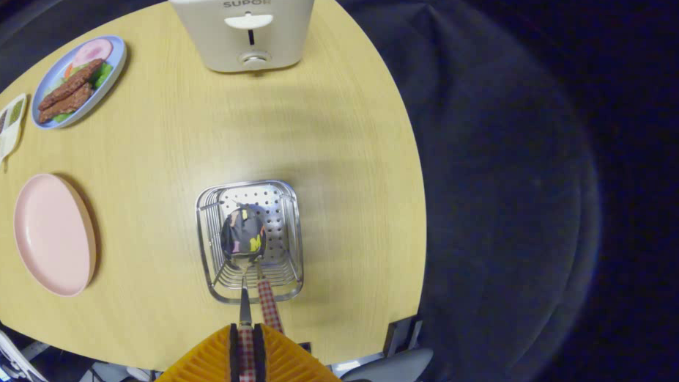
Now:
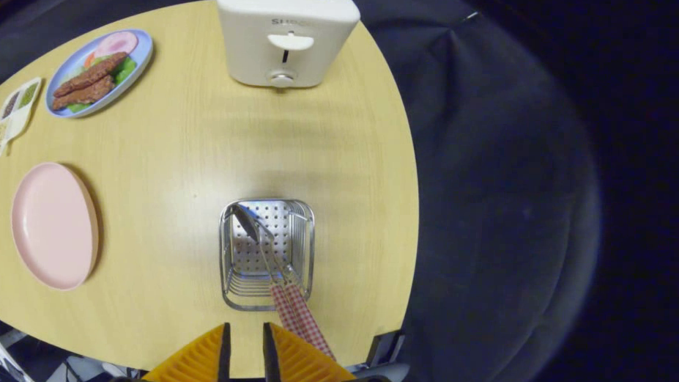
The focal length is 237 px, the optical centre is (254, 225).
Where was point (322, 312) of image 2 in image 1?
[330, 301]
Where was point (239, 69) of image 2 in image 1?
[211, 57]
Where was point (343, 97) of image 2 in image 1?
[325, 73]
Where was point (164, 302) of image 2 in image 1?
[167, 301]
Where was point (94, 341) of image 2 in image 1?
[106, 344]
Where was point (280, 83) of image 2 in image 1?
[253, 66]
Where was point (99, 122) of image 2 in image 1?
[84, 128]
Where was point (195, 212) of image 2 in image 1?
[186, 207]
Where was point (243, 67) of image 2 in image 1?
[213, 55]
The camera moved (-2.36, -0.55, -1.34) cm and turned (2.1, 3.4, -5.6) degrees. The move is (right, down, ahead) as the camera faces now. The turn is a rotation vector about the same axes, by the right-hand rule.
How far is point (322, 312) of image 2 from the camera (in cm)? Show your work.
Match in image 1: (330, 301)
Lens distortion: too large to triangulate
Depth by eye ≈ 29.4 cm
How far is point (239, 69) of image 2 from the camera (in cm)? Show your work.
Match in image 1: (211, 57)
Lens distortion: too large to triangulate
Depth by eye ≈ 21.5 cm
